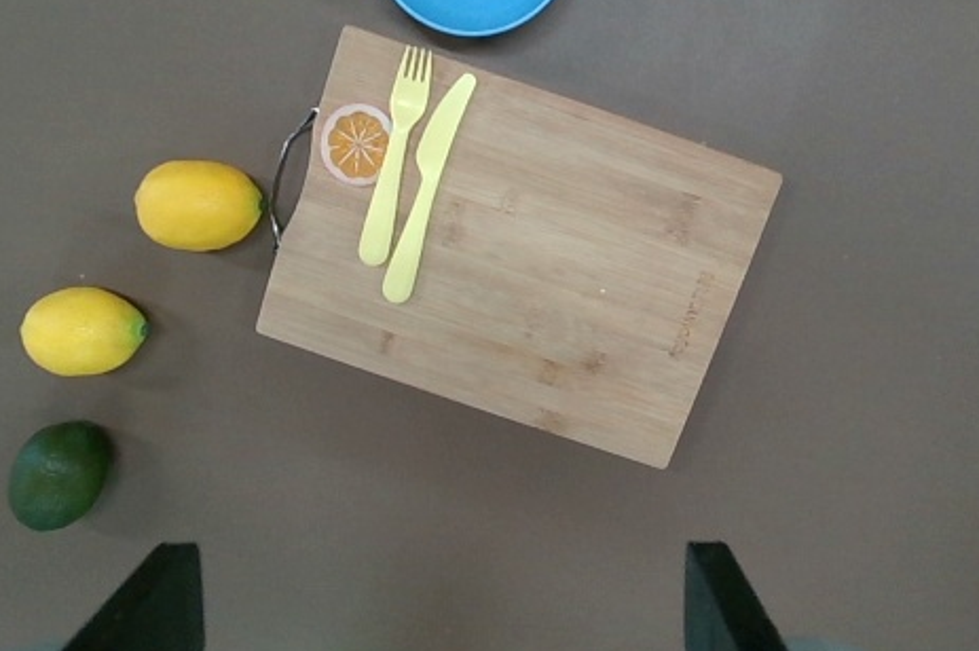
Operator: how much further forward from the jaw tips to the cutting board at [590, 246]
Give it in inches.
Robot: 17.1in ahead.
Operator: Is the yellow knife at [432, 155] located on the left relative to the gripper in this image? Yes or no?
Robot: yes
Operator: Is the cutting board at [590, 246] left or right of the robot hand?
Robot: The cutting board at [590, 246]? right.
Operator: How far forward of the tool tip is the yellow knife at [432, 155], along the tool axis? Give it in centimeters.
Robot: It's 43.0cm.
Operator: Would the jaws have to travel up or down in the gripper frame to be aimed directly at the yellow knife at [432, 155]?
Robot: Move the gripper up.
